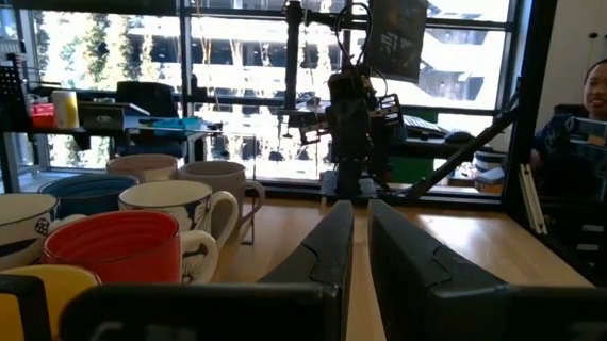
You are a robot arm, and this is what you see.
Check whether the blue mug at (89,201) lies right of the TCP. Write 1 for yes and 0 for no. 0
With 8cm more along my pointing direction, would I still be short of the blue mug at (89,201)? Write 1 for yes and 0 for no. 1
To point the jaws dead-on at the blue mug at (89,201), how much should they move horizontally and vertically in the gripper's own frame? left 22.9cm / down 9.6cm
